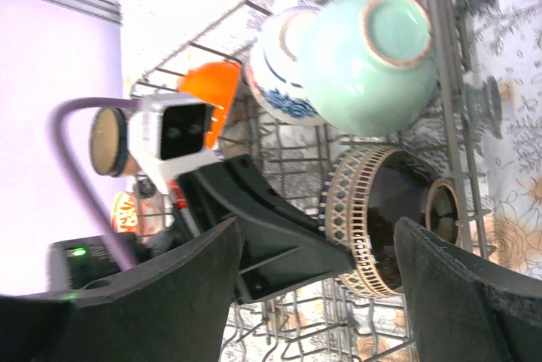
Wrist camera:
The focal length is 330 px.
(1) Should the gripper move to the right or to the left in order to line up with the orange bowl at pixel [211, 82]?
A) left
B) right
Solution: A
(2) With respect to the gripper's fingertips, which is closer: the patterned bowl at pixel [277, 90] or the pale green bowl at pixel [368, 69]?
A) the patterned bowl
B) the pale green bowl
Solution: B
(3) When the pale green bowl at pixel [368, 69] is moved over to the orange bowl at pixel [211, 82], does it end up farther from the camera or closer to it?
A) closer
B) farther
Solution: B
